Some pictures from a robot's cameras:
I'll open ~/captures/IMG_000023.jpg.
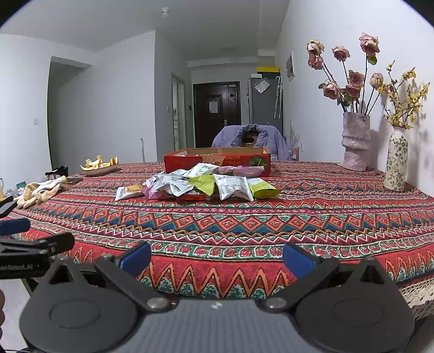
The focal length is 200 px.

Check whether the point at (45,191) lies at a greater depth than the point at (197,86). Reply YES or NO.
NO

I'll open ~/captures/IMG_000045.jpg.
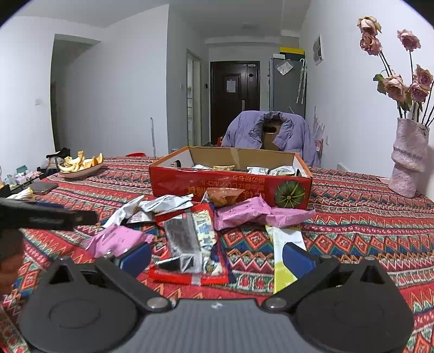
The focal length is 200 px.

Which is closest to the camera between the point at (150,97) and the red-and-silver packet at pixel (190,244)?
The red-and-silver packet at pixel (190,244)

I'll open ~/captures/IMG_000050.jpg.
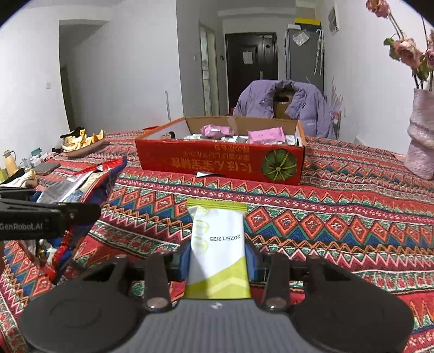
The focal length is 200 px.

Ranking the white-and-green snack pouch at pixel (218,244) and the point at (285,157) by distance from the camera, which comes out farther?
The point at (285,157)

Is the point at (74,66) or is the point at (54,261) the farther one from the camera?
The point at (74,66)

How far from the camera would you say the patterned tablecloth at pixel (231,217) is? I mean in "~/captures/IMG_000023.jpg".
0.327 m

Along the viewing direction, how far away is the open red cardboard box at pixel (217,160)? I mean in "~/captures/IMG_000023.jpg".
0.546 m

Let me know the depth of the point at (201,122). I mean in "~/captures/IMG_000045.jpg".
4.231 m

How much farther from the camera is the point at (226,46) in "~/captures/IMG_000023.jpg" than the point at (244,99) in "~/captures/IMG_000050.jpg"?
2.123 m

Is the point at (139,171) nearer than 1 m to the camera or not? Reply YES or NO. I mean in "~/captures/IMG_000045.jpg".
YES

